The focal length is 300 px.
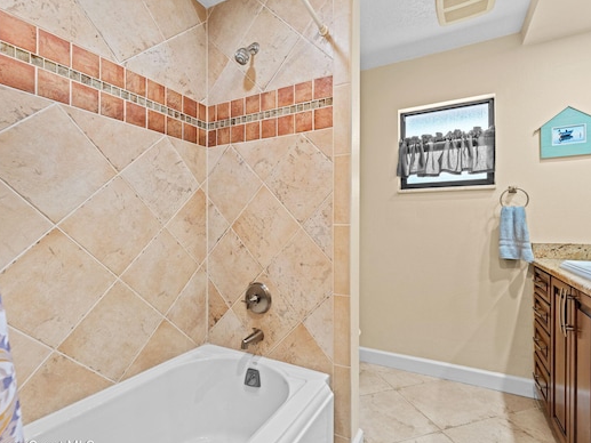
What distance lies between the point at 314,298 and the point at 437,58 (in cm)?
218

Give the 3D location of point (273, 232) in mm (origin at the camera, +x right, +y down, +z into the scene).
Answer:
(-112, 58, 1582)

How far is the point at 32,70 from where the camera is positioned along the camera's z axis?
110cm

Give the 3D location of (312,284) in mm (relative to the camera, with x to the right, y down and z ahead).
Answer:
(86, 314, 1481)

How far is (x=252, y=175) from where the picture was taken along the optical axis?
1644mm

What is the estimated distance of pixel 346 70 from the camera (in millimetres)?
1407

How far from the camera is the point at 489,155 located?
219cm

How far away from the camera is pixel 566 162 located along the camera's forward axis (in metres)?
1.98

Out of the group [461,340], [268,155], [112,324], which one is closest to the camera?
[112,324]

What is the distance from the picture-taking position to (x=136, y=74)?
1427 mm

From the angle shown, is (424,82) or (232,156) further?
(424,82)

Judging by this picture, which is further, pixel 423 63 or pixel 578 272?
pixel 423 63

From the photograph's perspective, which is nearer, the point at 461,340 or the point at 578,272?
the point at 578,272

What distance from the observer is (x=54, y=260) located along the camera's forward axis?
1149 mm

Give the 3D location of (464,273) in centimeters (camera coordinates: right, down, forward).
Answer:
(130, 40, 227)

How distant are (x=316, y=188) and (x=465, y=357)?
1.87 m

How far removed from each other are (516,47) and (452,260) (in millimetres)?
1620

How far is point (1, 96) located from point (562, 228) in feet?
9.78

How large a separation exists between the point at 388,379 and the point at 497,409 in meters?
0.73

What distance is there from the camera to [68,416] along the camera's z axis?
111 centimetres

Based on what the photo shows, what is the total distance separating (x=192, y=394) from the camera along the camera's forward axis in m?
1.49

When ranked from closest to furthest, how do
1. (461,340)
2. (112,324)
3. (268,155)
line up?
1. (112,324)
2. (268,155)
3. (461,340)

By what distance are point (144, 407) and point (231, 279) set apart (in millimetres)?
688
